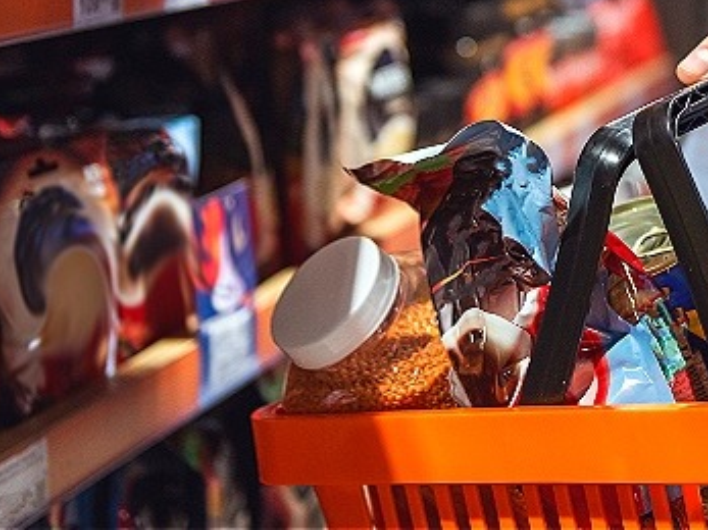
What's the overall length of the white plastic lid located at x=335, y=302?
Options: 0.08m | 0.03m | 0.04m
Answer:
0.08m
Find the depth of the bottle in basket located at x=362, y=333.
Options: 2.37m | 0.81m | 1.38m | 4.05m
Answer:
1.38m
